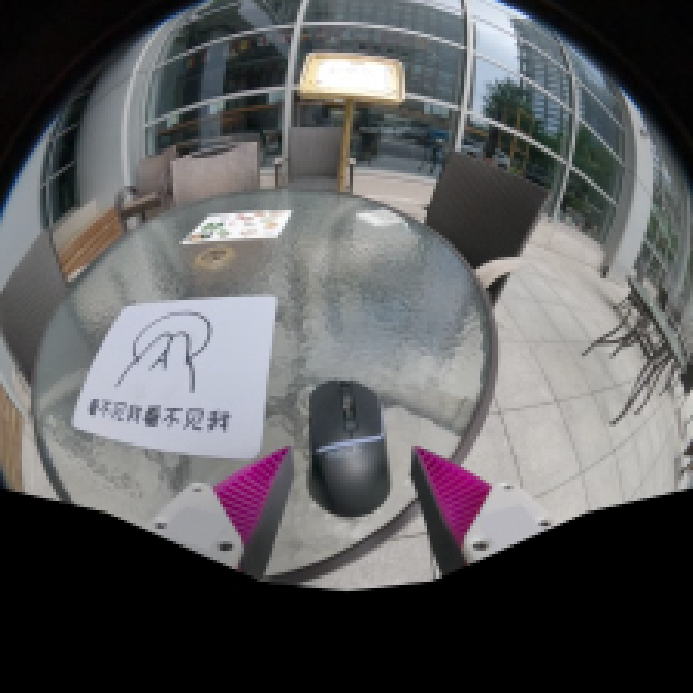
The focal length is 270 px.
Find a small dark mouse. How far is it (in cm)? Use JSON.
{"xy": [351, 471], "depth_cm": 17.2}
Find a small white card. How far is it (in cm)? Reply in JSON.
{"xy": [171, 375], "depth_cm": 24.5}
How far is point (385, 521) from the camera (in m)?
0.175
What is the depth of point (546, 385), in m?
1.248
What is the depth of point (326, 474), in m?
0.171
